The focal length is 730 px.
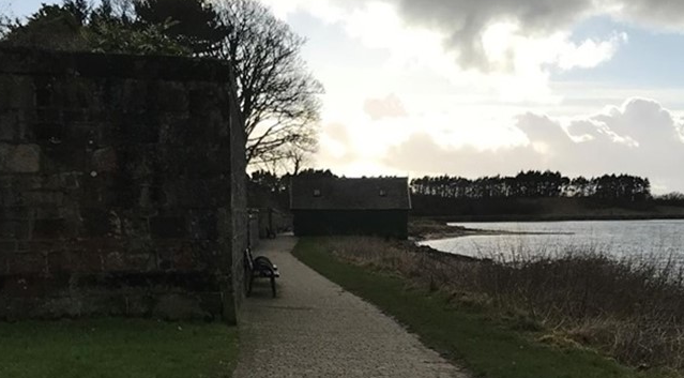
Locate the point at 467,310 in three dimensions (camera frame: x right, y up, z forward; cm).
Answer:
(227, -220, 1320)

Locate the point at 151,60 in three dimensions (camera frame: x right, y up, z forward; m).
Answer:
(-2.59, 1.74, 9.87)

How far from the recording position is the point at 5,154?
9.49 meters

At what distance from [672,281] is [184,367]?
1154 centimetres

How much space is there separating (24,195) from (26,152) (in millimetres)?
563

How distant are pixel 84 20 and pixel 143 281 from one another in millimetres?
11714

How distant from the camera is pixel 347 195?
2289 inches

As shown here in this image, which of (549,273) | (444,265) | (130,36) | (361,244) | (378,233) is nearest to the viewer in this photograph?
(130,36)

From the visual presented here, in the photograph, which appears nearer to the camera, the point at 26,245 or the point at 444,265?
the point at 26,245

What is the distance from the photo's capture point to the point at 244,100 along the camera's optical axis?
39.4 m

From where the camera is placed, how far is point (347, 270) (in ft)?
77.1

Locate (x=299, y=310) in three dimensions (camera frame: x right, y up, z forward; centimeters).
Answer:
(-81, -229, 1376)

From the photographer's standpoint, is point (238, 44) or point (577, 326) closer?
point (577, 326)

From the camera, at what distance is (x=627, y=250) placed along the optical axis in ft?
94.8

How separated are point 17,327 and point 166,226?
222 cm

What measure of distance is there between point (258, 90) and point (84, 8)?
43.7 ft

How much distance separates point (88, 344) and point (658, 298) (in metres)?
10.4

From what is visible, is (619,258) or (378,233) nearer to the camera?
(619,258)

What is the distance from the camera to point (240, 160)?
44.4 feet

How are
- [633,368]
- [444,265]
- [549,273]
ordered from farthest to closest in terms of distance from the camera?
[444,265] > [549,273] > [633,368]

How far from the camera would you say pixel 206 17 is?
118 feet

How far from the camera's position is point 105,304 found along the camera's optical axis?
9769 millimetres

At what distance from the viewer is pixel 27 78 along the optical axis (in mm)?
9558
